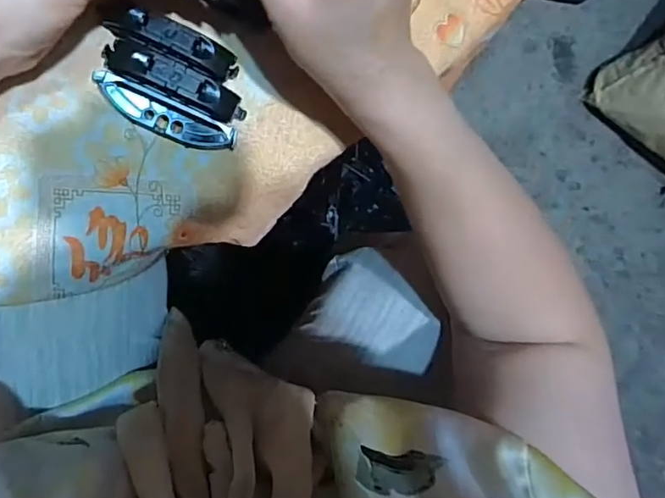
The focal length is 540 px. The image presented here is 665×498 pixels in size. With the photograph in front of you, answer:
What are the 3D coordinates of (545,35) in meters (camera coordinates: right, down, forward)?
(0.496, -0.511, 1.324)

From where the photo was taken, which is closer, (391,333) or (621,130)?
(391,333)

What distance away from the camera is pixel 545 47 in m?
1.32

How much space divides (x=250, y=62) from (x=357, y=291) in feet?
0.70

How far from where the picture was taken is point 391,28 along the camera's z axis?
22.3cm

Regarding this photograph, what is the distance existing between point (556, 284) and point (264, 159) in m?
0.18

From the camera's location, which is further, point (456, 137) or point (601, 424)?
point (601, 424)

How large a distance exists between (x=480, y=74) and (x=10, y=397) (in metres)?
1.25

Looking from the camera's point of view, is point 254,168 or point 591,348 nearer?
point 254,168

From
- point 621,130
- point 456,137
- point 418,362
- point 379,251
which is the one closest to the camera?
point 456,137

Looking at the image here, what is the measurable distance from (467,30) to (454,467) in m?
0.25

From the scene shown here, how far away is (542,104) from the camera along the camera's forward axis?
1.32 metres

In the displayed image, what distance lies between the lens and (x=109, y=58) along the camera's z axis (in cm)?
26.3

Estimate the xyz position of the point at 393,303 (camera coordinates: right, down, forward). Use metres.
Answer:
(0.042, 0.039, 0.419)

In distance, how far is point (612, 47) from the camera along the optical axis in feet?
4.62

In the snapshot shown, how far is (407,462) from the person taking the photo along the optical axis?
1.008 ft

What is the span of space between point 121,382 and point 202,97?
8.62 inches

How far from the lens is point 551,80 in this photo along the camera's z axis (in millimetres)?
1325

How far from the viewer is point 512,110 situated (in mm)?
1330

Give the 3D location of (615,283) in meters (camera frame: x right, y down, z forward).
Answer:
(0.660, 0.072, 1.424)

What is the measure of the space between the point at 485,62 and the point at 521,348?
3.724 feet

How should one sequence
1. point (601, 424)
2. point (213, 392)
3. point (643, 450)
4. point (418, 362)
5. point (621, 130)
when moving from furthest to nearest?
point (643, 450)
point (621, 130)
point (418, 362)
point (213, 392)
point (601, 424)

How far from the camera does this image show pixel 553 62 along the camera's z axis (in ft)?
4.37
